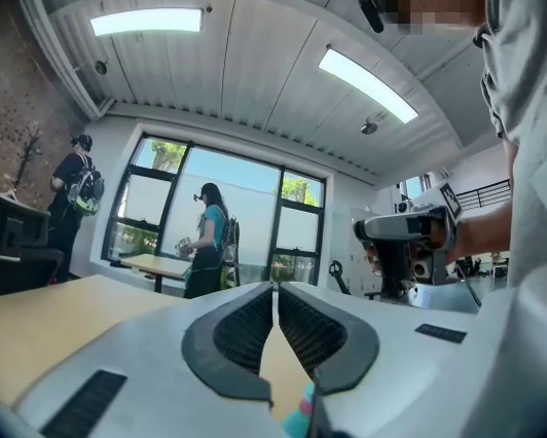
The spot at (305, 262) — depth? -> Roughly 274.9 cm.
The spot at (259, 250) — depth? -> Roughly 251.5 cm.
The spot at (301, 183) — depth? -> Roughly 291.5 cm.
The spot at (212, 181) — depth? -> Roughly 239.9 cm.
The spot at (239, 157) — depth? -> Roughly 257.6 cm.
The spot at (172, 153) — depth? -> Roughly 222.3 cm.
